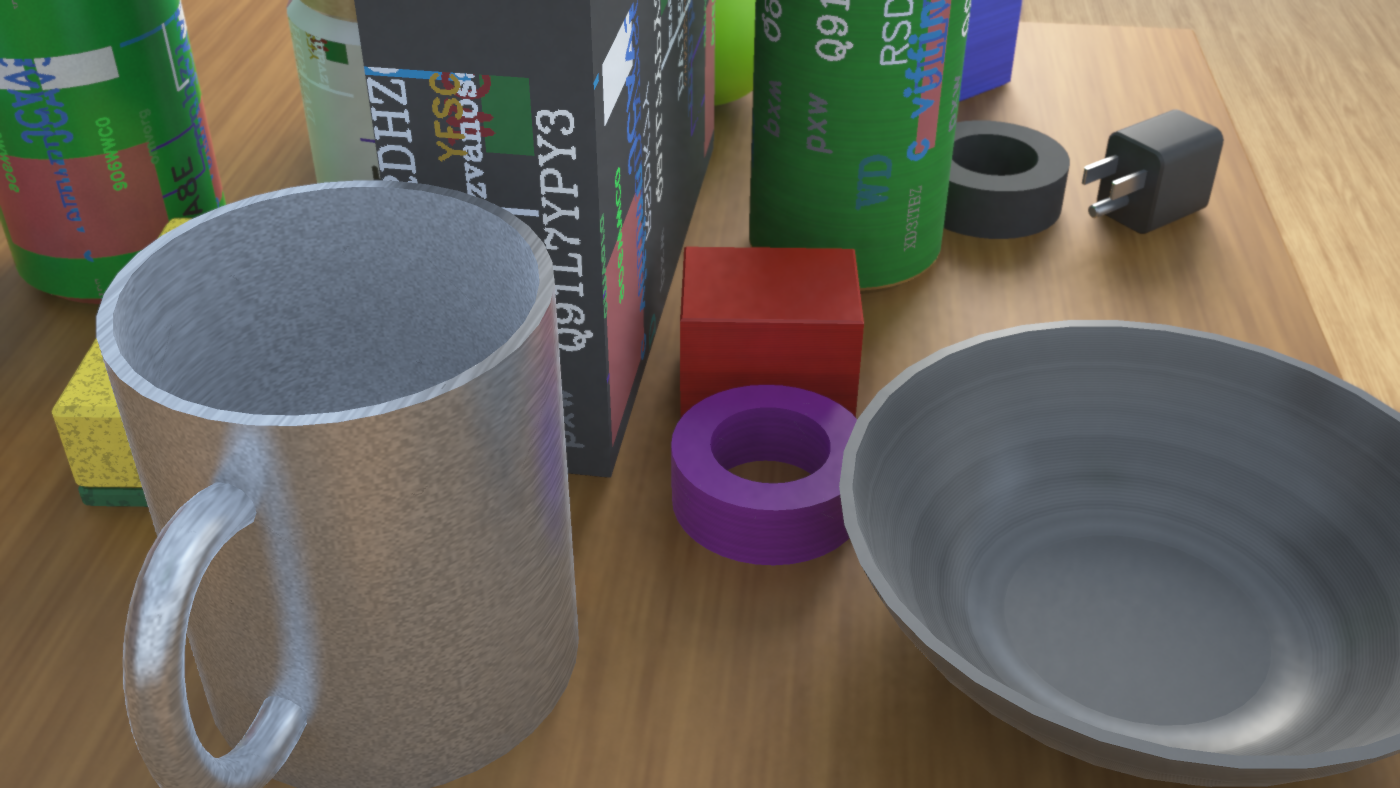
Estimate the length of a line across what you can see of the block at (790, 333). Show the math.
Actual span ≈ 5.1 cm
Opposite edges: (680, 333), (862, 333)
Apparent span = 862 − 680 = 182 px
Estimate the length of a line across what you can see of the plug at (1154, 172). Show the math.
Actual span ≈ 3.7 cm
Opposite edges: (1136, 123), (1173, 221)
Apparent span = √((1173 − 1136)² + (221 − 123)²) = 105 px
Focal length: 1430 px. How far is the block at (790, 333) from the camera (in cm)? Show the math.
Distance from the camera = focal length × actual span / apparent span = 1430 × 5.1 / 182 = 40.1 cm
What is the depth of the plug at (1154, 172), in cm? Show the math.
Distance from the camera = focal length × actual span / apparent span = 1430 × 3.7 / 105 = 50.4 cm
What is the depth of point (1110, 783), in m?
0.315
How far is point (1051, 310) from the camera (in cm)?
46.4
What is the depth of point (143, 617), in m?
0.241
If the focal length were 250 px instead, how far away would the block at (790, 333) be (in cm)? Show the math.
Distance from the camera = focal length × actual span / apparent span = 250 × 5.1 / 182 = 7.0 cm
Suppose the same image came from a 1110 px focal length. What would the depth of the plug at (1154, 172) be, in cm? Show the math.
Distance from the camera = focal length × actual span / apparent span = 1110 × 3.7 / 105 = 39.1 cm
